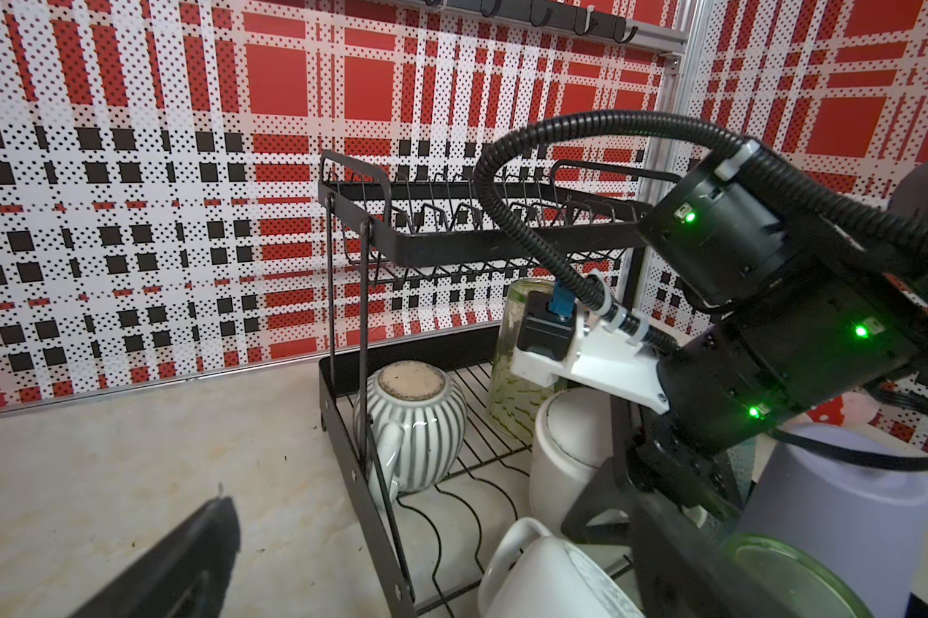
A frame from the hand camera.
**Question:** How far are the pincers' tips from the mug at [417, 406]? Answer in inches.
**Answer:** 9.4 inches

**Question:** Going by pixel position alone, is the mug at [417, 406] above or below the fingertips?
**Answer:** above

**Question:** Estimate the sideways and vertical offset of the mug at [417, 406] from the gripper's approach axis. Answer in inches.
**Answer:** left by 0.4 inches, down by 5.6 inches

